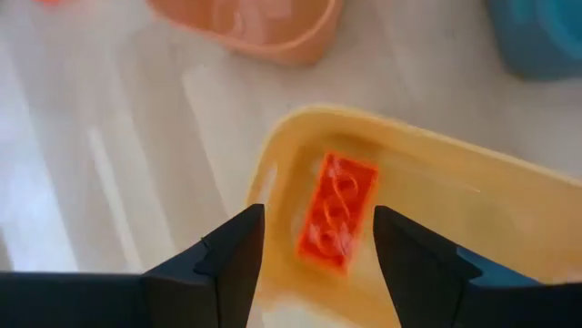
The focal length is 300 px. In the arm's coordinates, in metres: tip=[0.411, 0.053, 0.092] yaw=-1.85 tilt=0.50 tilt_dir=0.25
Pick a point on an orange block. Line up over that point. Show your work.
Orange block: pixel (328, 237)
Going straight down, the gripper lands at: (345, 206)
Gap right in the picture: about -0.012 m
Gap up in the picture: about -0.020 m
Picture right, in the arm's axes = (cos(yaw), sin(yaw)) = (cos(-1.85), sin(-1.85)) = (-0.276, -0.961)
Picture up, in the arm's axes = (-sin(yaw), cos(yaw)) = (0.961, -0.276)
Move = gap right * picture right + gap up * picture up = -0.012 * (-0.276, -0.961) + (-0.020) * (0.961, -0.276) = (-0.016, 0.017) m
Goal = tip + move = (0.411, 0.053) + (-0.016, 0.017) = (0.395, 0.070) m
Distance to move = sqrt((-0.016)^2 + 0.017^2) = 0.023 m
Lined up to begin with (within 0.02 m)? 0.023 >= 0.02, so no
